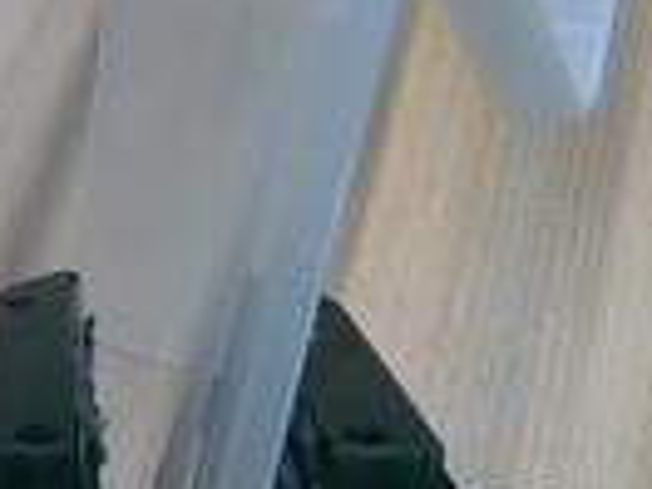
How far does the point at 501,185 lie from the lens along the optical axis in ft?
0.680

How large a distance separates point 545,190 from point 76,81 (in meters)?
0.087

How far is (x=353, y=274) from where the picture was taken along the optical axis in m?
0.192

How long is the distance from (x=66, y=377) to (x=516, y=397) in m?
0.113

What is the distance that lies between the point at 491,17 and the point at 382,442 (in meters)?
0.067

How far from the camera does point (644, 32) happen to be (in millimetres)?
230

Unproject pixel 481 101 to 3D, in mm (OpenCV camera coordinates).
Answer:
(27, -26, 214)

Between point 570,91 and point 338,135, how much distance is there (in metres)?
0.067

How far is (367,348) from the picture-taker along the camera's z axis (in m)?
0.101

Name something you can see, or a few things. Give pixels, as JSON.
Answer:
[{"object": "wall", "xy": [313, 165]}]

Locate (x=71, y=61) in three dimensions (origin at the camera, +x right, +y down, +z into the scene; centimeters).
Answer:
(-4.6, -3.4, 19.6)

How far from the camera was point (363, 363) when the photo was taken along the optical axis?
3.87 inches

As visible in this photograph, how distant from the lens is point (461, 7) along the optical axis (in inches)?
5.31

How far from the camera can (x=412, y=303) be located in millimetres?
192

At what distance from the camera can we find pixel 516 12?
0.445 feet
